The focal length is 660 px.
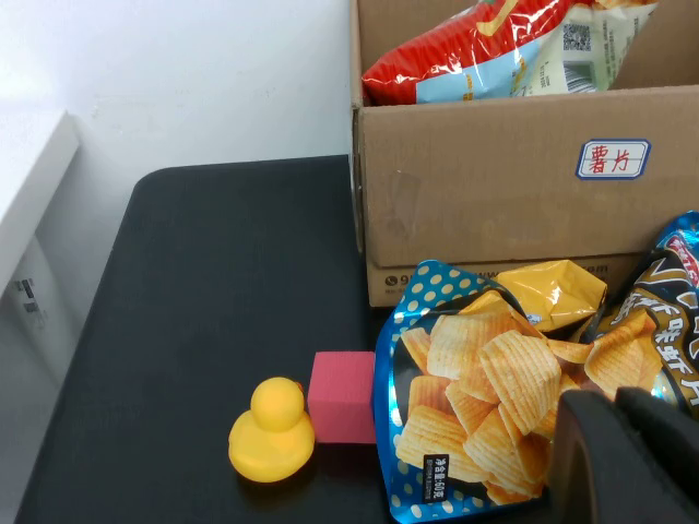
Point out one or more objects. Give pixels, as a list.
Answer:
- blue chips bag (471,404)
- pink cube (342,397)
- yellow rubber duck (271,435)

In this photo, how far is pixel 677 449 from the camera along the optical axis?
9.1 centimetres

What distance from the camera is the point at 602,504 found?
76mm

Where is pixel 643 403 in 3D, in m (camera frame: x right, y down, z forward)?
(0.047, 0.021, 0.104)

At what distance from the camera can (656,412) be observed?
101 millimetres

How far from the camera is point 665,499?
7.7cm

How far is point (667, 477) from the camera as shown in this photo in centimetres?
8.3

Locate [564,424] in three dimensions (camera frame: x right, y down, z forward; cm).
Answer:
(3.5, 2.5, 10.8)

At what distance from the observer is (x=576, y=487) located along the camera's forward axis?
0.322 feet

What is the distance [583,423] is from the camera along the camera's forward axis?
0.097m

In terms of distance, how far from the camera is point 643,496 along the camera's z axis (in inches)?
3.05
